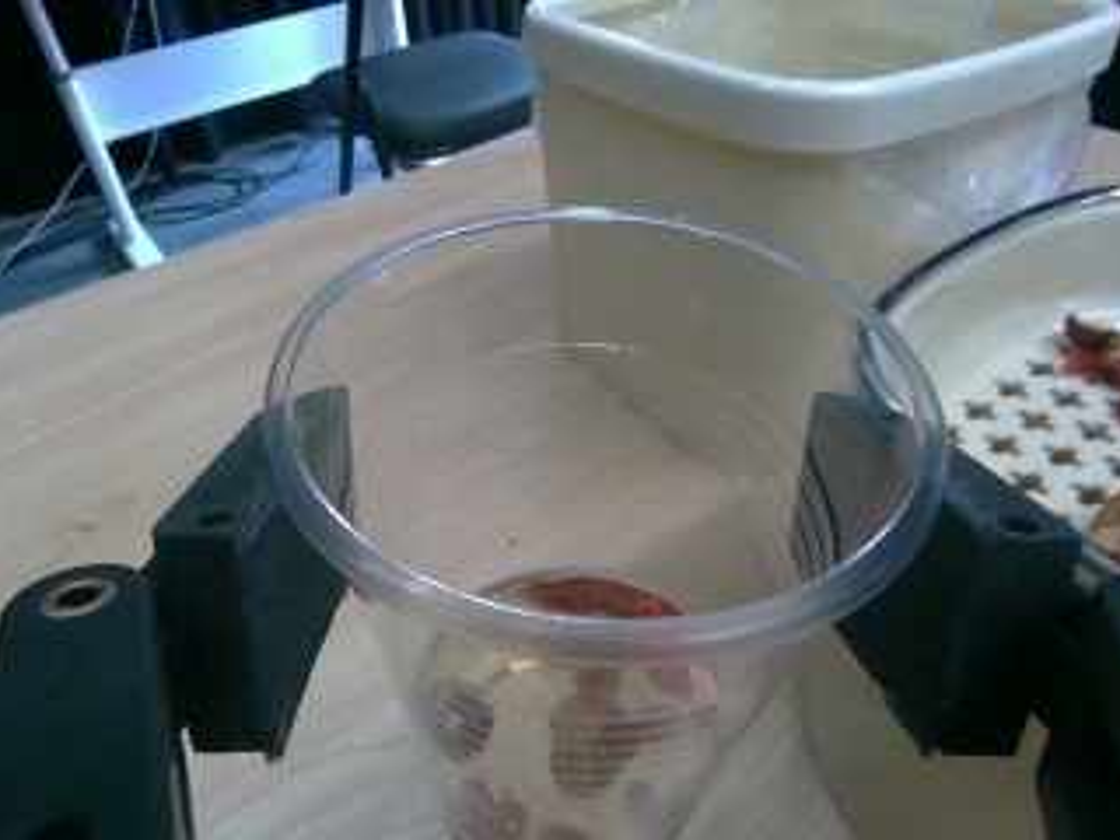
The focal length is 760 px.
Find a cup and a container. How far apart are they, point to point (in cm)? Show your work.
Cup: at (645, 411), depth ≈ 14.1 cm
Container: at (834, 127), depth ≈ 20.0 cm
Difference in the image plane ≈ 9.8 cm
Depth difference = 20.0 - 14.1 = 5.9 cm
Straight-line distance = sqrt(difference in the image plane^2 + depth difference^2) = sqrt(9.8^2 + 5.9^2) = 11.4 cm
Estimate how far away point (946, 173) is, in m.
0.230
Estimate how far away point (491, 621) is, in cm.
6.3
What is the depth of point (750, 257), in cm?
10.7
